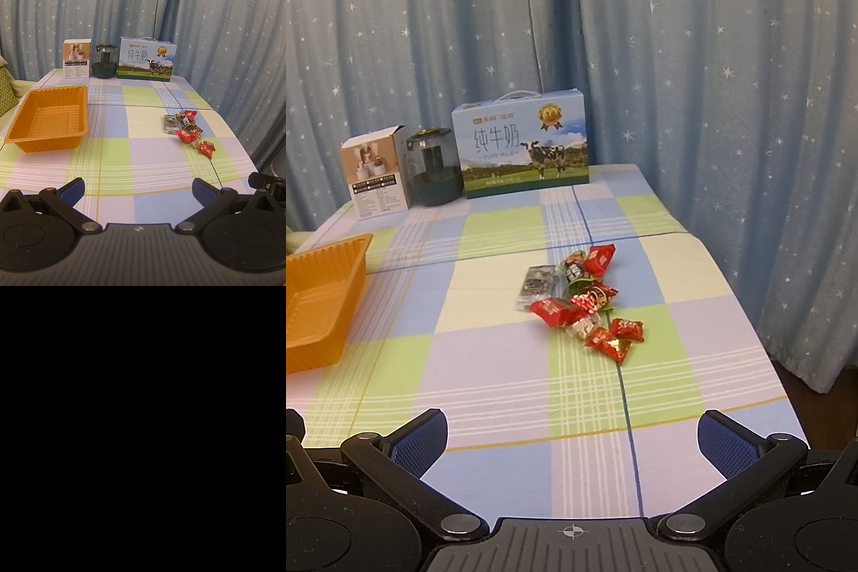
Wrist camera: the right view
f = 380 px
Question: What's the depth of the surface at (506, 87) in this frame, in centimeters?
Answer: 85.8cm

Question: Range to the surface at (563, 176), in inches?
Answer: 32.4in

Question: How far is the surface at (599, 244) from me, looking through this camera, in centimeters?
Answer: 61.2cm

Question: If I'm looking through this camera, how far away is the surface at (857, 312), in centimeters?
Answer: 96.6cm

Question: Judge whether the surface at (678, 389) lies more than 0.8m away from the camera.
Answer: No

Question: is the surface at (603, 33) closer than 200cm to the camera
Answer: Yes

